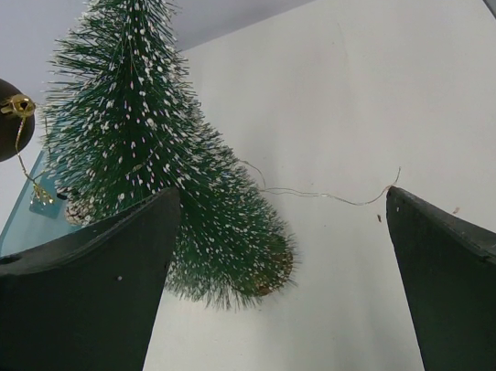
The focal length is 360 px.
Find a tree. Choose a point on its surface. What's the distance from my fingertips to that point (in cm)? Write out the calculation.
Where the fingertips would meet: pixel (281, 197), depth ≈ 14.9 cm
Tree: pixel (130, 136), depth ≈ 15.8 cm
Ahead = object depth − fingertip depth = 15.8 − 14.9 = 0.9 cm
Right of the fingertips ≈ -6.7 cm
Down from the fingertips ≈ -2.6 cm
Distance = √(ahead² + right² + down²) = √(0.9² + (-6.7)² + (-2.6)²) = 7.2 cm
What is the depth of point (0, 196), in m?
0.74
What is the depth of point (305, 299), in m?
0.41
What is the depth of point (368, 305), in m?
0.39
